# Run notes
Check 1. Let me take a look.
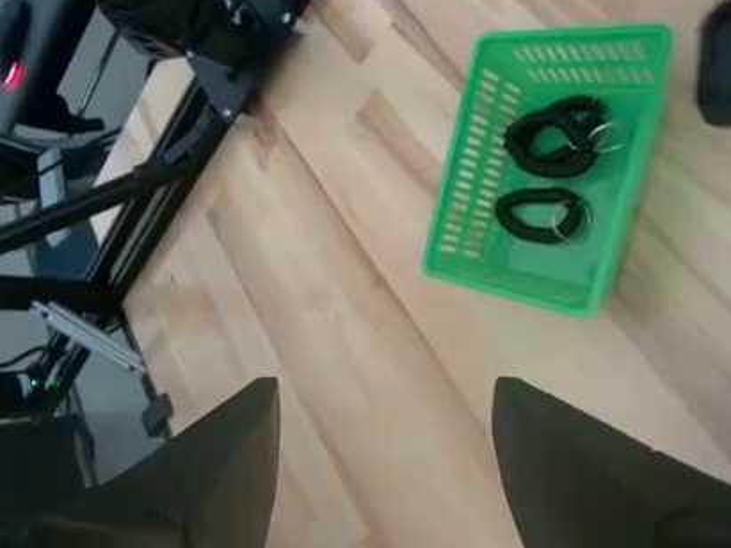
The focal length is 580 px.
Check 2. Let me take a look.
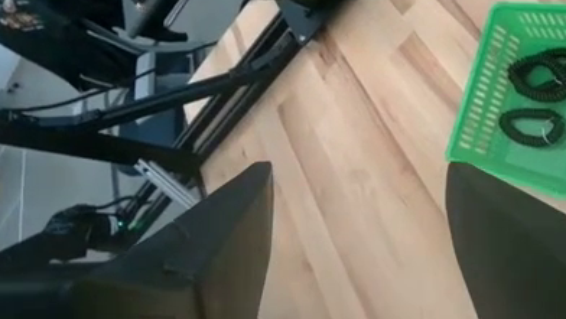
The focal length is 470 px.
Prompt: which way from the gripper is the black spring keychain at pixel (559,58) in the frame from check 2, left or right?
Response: right

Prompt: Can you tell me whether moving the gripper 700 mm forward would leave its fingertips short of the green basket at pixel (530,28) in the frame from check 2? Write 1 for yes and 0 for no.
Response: 0

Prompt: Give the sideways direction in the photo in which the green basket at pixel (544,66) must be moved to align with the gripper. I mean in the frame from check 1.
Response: left

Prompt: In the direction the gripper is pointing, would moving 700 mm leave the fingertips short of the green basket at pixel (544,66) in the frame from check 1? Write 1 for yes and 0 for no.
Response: 0

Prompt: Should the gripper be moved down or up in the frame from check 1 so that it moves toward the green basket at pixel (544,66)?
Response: up

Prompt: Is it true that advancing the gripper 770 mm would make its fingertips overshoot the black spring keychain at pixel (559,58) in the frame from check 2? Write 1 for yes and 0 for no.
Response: 1

